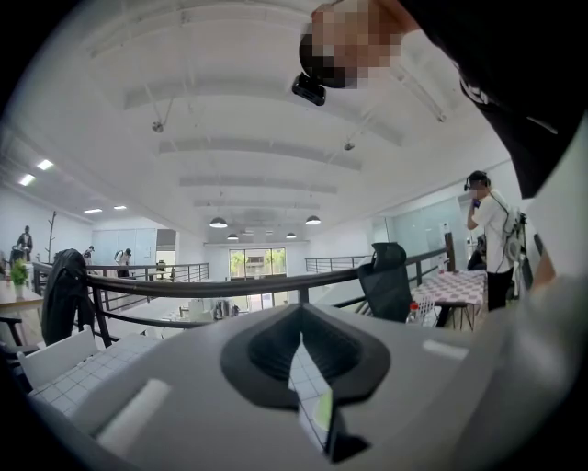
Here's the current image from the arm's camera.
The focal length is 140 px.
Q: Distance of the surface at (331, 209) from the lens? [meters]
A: around 5.442 meters
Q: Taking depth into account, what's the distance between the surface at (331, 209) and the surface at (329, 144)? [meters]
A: around 2.804 meters
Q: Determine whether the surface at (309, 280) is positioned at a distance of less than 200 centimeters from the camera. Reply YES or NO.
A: YES
